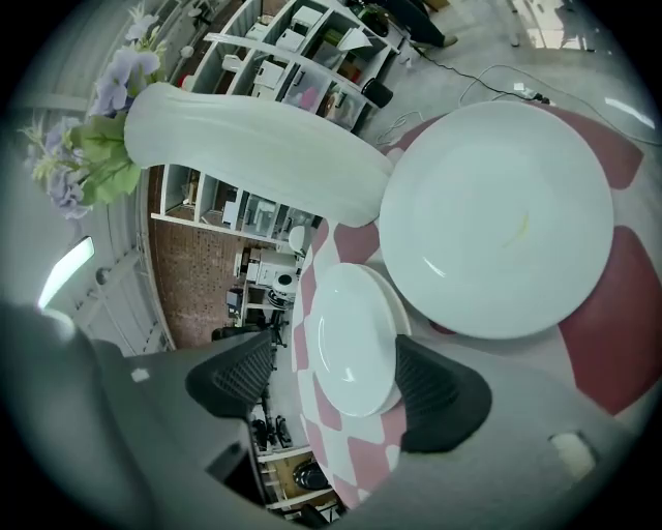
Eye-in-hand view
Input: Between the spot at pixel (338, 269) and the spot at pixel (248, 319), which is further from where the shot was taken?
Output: spot at pixel (248, 319)
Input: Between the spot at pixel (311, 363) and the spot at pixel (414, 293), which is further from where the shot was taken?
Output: spot at pixel (311, 363)
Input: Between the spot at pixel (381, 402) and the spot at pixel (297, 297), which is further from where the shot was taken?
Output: spot at pixel (297, 297)
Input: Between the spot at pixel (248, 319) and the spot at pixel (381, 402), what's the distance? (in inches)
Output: 114.2
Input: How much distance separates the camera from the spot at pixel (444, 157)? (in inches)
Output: 3.2
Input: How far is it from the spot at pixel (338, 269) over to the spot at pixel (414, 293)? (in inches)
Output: 3.4
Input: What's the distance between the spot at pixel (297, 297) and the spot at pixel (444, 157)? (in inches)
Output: 12.0
